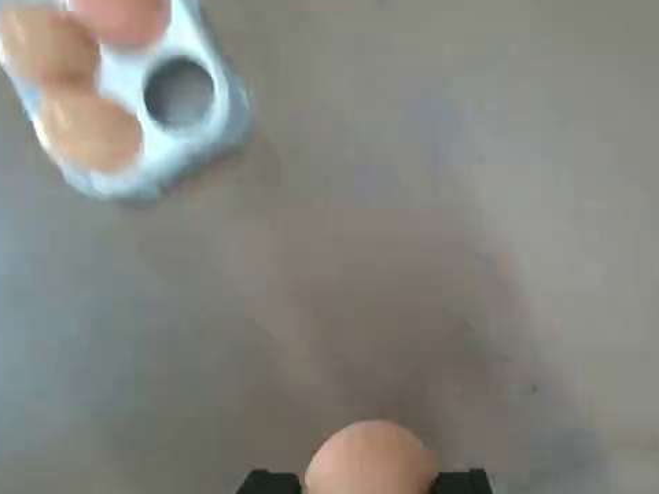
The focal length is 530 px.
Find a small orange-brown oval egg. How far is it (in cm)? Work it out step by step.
Location: (88, 132)
Edge pixels: (72, 165), (102, 96)
Apparent span = √((102 − 72)² + (165 − 96)²) = 75 px
Real span ≈ 4.0 cm
Depth = focal length × real span ÷ apparent span = 530 × 4.0 ÷ 75 = 28.3 cm
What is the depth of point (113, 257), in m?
0.323
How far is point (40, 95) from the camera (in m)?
0.267
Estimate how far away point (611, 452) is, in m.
0.303
